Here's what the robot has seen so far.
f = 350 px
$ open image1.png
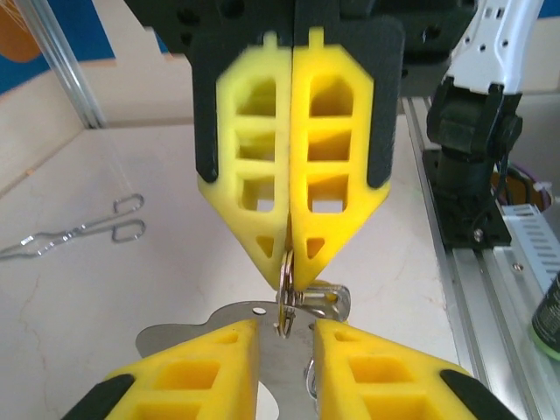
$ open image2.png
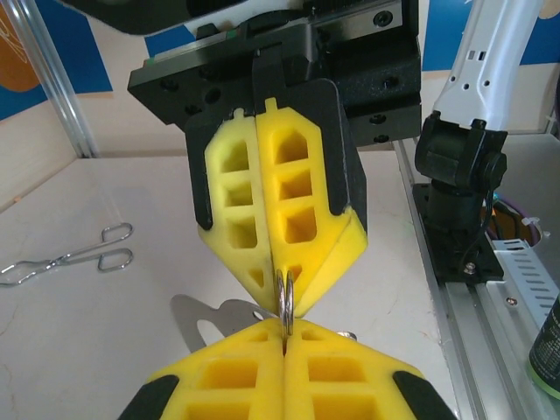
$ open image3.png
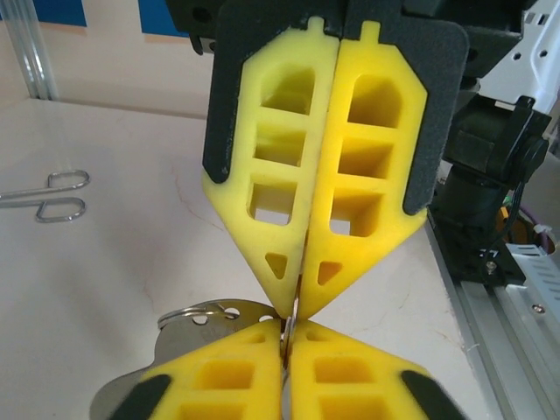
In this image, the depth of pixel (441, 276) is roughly 33.1 cm.
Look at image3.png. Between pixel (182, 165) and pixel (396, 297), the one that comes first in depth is pixel (396, 297).
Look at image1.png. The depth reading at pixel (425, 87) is 12.5 cm.
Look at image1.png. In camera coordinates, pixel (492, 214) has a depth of 40.1 cm.
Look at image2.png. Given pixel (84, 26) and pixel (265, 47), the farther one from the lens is pixel (84, 26).
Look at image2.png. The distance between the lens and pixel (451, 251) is 40.2 cm.
